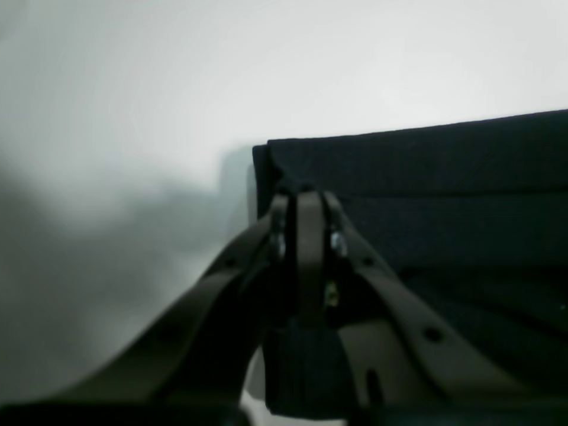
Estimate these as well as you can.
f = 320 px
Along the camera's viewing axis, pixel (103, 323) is 236 millimetres out.
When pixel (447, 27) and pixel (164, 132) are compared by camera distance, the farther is pixel (164, 132).
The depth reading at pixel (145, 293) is 232 millimetres.
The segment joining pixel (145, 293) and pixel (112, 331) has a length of 38 millimetres.
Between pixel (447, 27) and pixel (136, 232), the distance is 246 millimetres.
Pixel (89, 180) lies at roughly 241 millimetres from the camera.
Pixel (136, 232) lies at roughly 235 millimetres from the camera.
